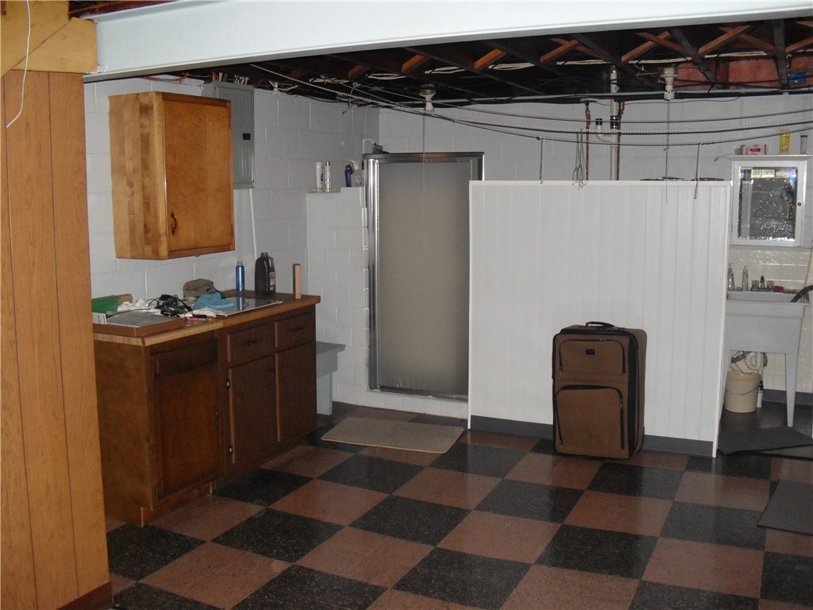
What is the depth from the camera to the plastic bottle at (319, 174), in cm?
598.1
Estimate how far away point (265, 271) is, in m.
5.210
